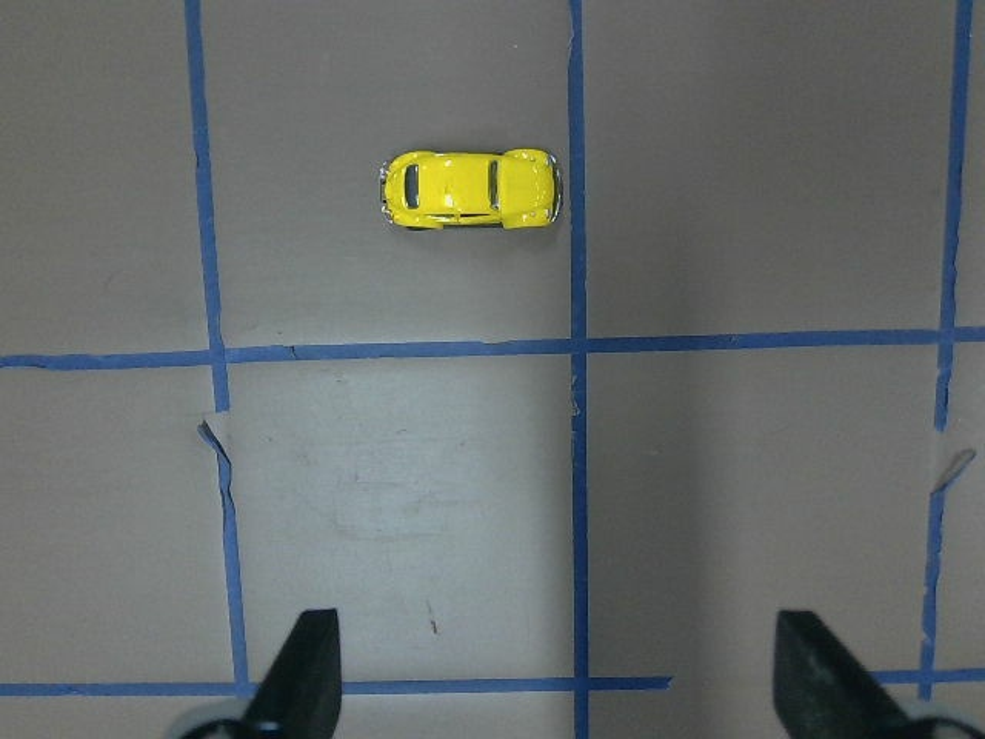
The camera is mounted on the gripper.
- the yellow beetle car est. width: 4.3 centimetres
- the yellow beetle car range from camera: 42.9 centimetres
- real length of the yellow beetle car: 11.2 centimetres
